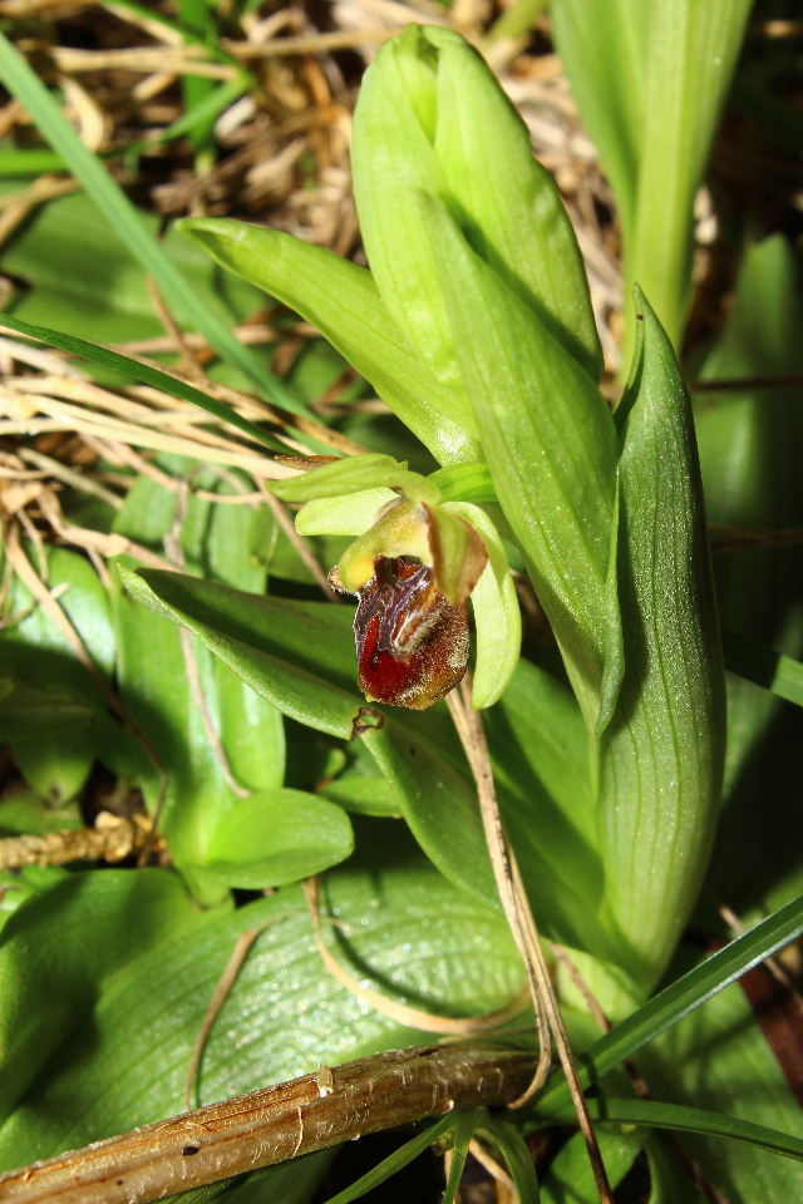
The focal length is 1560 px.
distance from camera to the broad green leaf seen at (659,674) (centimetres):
10.3
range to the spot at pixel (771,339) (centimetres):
15.6
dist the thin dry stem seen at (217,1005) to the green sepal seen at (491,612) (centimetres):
4.2
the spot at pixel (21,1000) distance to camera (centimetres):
11.6
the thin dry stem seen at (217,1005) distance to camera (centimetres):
12.2
